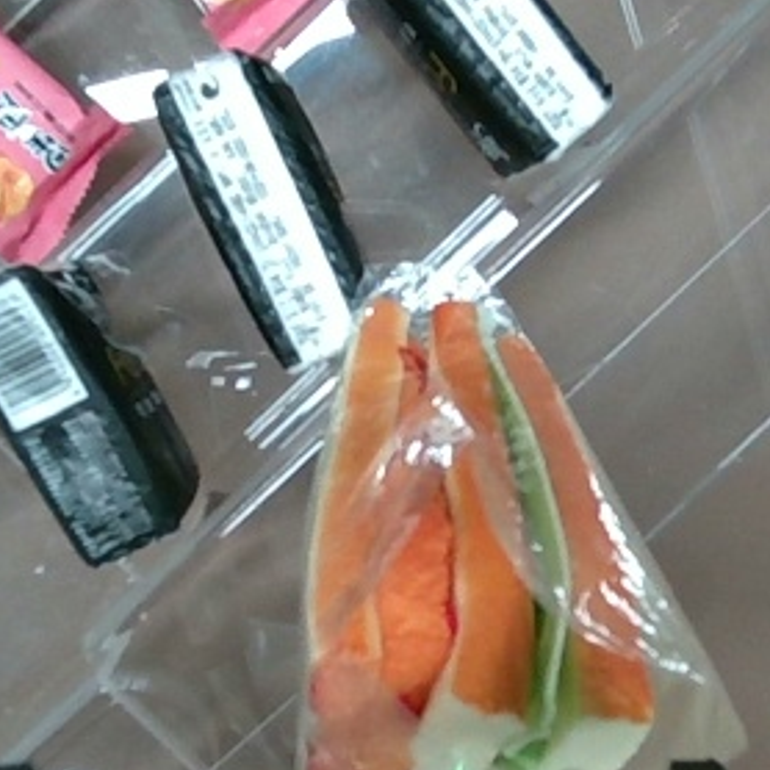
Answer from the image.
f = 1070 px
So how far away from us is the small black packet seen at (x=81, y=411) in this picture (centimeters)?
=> 25.2 cm
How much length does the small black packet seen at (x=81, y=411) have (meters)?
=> 0.071 m
